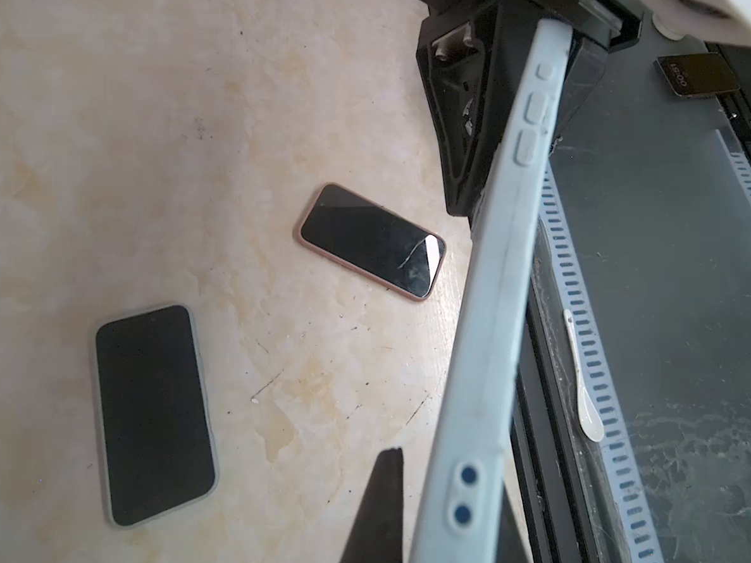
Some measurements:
**Question:** How wide is the pink-edged phone at pixel 371,243 where the fingers would close on it? Round it.
**Answer:** 7 centimetres

**Question:** What distance separates the grey-edged phone at pixel 154,414 from the phone case at pixel 493,331? Round it.
**Answer:** 38 centimetres

**Question:** In terms of depth, which comes first from the camera: the pink-edged phone at pixel 371,243 or the grey-edged phone at pixel 154,414?
**Answer:** The grey-edged phone

**Question:** What's the depth of the phone case at pixel 493,331 in this frame? Round it.
**Answer:** 7 centimetres

**Question:** Check the length of the pink-edged phone at pixel 371,243. Round it.
**Answer:** 15 centimetres

